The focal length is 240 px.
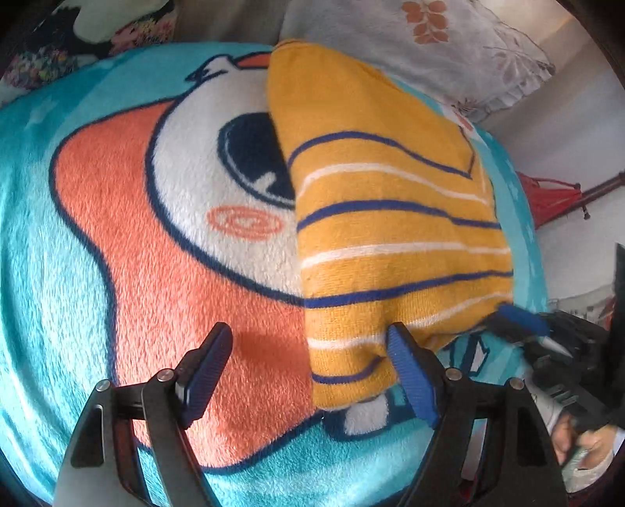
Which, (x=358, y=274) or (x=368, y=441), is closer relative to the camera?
(x=358, y=274)

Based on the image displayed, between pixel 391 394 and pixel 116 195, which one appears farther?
pixel 391 394

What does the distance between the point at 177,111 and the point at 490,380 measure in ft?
1.373

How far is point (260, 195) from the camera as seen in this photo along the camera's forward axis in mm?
153

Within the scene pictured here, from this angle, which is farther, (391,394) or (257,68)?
(257,68)

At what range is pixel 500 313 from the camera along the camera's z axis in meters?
0.131

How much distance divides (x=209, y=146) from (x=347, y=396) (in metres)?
0.181

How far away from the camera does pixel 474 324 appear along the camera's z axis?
0.129 metres

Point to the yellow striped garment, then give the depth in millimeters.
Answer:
[391, 218], 117 millimeters

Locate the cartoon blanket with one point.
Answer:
(98, 254)

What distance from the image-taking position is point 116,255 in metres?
0.110

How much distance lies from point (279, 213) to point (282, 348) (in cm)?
8.6

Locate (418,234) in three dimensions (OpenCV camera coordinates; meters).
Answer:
(0.060, -0.014, 0.120)

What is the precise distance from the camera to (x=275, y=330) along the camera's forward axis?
136mm

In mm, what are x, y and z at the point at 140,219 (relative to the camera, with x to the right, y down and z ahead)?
(-105, -25, 121)

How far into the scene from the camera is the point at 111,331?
3.91 inches

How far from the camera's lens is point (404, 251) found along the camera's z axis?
11.4 centimetres

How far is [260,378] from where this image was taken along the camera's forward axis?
0.410 feet

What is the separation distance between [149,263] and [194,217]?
0.129 ft
